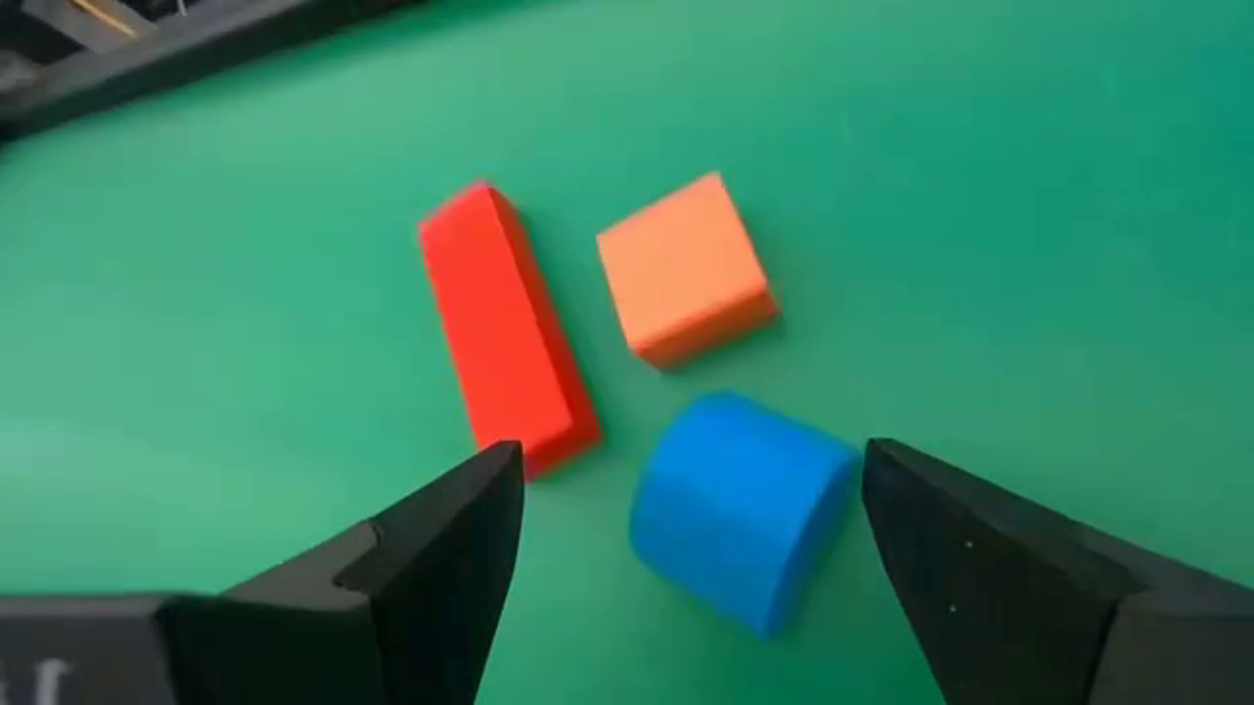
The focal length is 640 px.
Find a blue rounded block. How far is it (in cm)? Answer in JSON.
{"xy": [743, 508], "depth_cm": 11.4}
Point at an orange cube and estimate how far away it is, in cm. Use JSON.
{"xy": [684, 269], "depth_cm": 14.1}
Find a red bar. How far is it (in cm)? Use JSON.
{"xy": [504, 324], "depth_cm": 15.8}
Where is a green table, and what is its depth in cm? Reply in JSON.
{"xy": [1019, 218], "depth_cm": 12.8}
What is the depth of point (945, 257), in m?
0.133
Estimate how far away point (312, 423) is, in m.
0.207
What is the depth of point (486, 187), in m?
0.176
